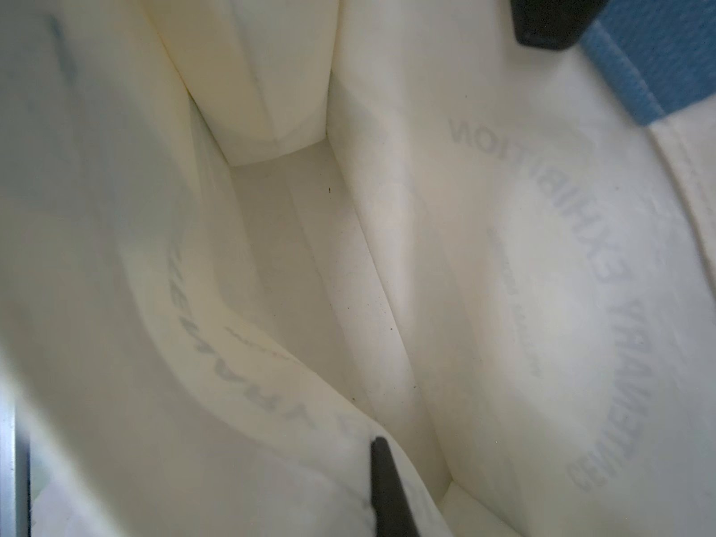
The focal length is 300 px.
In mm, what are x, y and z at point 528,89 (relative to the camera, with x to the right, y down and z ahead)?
(52, -51, 93)

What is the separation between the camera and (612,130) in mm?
82

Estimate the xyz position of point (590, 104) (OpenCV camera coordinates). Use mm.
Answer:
(63, -42, 83)

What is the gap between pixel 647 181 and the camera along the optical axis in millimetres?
81

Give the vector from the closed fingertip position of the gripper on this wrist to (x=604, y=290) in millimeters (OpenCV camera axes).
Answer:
(84, -46, 10)

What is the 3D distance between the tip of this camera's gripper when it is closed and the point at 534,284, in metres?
0.097

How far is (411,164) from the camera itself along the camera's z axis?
0.561ft

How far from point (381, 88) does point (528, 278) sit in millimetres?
116

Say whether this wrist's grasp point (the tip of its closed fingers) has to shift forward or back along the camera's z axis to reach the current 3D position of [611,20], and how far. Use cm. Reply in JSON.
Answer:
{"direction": "back", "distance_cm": 2.2}

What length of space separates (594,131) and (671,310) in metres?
0.055

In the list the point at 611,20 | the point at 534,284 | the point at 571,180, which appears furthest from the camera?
the point at 534,284

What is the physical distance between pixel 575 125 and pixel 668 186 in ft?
0.090

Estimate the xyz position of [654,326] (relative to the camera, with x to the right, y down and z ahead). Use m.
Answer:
(0.094, 0.017, 0.094)

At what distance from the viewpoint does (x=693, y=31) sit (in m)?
0.065

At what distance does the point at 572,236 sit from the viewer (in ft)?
0.349

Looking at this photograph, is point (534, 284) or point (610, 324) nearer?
point (610, 324)

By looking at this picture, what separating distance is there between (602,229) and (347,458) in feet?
0.335

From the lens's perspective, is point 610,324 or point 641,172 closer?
point 641,172

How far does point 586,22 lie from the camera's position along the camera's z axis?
7.1 centimetres

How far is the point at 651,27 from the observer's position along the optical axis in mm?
68

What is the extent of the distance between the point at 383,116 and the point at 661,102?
12.2 centimetres

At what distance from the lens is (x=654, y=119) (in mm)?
74

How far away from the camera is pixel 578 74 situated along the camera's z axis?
0.081m

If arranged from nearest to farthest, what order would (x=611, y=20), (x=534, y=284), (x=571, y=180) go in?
(x=611, y=20)
(x=571, y=180)
(x=534, y=284)

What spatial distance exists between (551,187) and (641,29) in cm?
4.3
